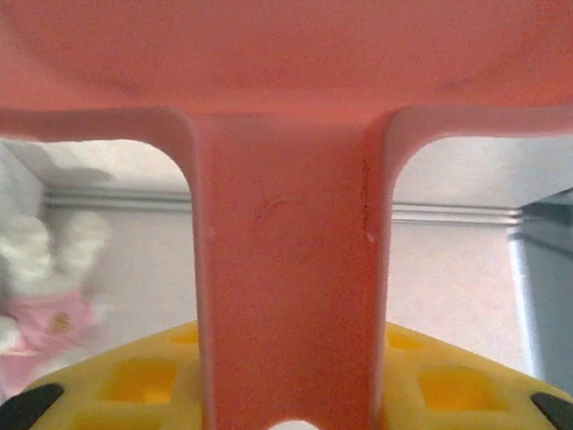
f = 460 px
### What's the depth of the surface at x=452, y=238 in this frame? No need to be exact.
Roughly 93 centimeters.

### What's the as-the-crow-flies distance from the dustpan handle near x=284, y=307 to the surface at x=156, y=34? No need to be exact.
Roughly 6 centimeters.

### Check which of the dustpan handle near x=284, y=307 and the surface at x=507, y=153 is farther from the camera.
The surface at x=507, y=153.

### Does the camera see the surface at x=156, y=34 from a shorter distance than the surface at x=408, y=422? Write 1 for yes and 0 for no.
0

